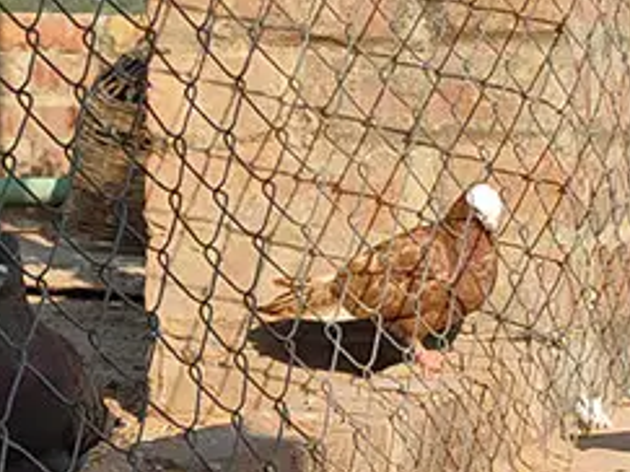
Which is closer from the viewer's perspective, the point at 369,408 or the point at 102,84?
the point at 369,408

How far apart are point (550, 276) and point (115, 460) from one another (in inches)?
76.7

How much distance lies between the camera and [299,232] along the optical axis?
17.8ft

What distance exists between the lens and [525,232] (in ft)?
18.2

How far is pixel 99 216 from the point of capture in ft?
31.2

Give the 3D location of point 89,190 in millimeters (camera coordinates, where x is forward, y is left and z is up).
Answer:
(9060, 918, 185)

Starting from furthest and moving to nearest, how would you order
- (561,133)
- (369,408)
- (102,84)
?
(102,84)
(561,133)
(369,408)

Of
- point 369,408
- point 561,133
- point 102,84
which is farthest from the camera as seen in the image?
point 102,84

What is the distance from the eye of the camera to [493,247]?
5279mm

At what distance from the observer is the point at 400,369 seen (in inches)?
207

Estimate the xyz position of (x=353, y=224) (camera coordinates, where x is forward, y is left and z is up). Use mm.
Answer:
(5440, -95, 28)

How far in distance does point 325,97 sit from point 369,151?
191 mm

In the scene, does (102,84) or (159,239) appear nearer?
(159,239)

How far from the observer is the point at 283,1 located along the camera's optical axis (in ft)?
17.4

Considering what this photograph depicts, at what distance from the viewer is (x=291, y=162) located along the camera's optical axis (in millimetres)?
5334

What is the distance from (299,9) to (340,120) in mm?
287

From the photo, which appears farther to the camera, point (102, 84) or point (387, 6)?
point (102, 84)

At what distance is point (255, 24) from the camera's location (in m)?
5.21

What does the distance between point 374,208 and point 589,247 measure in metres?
0.65

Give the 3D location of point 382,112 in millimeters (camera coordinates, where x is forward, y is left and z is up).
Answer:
(5435, -164, 299)

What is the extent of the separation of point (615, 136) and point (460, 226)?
894 millimetres

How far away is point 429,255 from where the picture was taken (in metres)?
5.13

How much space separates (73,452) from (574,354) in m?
1.86
